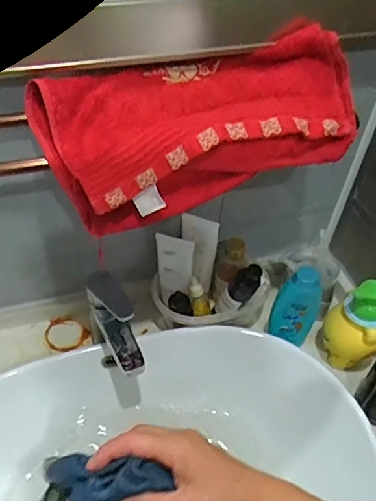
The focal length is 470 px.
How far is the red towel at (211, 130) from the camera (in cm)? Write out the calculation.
Edge pixels: (48, 163), (353, 95)
Actual size ≈ 34.0 cm
Apparent size = √((353 − 48)² + (163 − 95)²) = 312 px
Depth = focal length × actual size ÷ apparent size = 470 × 34.0 ÷ 312 = 51.2 cm
